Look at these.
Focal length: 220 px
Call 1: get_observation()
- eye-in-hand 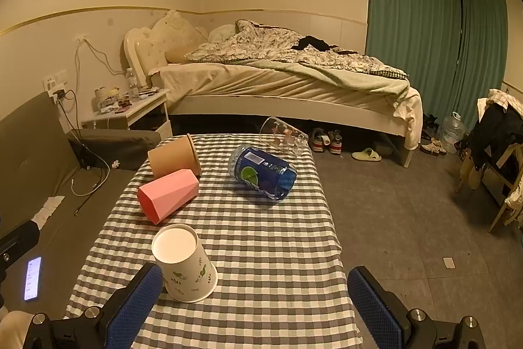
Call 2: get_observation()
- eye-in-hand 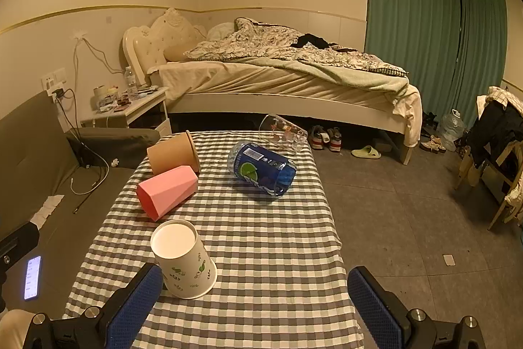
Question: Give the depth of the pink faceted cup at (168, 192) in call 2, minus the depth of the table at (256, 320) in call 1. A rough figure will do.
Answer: 4 inches

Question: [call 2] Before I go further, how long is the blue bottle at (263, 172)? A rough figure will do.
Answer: 5 inches

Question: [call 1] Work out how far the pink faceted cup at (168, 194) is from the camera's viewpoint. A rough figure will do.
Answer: 13 inches

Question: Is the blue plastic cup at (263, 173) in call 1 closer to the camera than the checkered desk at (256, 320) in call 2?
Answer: No

